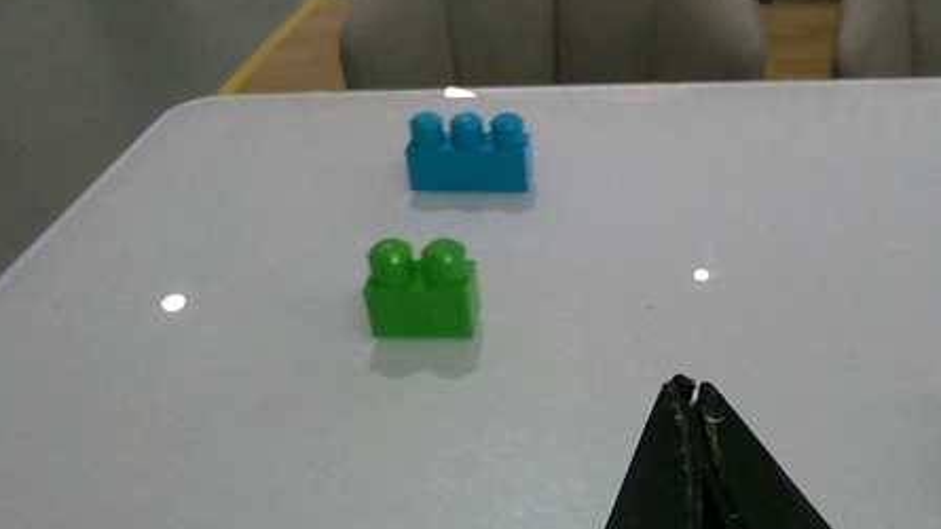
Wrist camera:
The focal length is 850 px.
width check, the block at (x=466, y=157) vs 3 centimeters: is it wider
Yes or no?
yes
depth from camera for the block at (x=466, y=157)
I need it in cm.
65.5
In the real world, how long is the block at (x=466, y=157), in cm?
9.6
